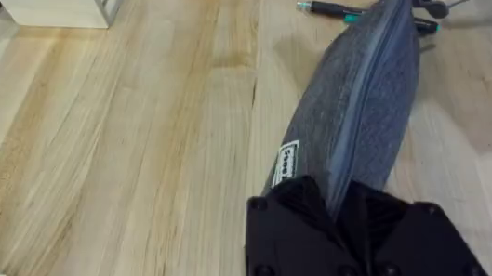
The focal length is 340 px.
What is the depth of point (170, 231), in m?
0.259
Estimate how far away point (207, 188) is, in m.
0.275
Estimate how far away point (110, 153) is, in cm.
29.7
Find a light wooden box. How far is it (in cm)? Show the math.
Position in the image: (41, 6)
Edge pixels: (5, 7), (118, 7)
Size in pixels = 118 − 5 = 113 px
Real size ≈ 11.8 cm
Depth = focal length × real size / size in pixels = 340 × 11.8 / 113 = 35.5 cm
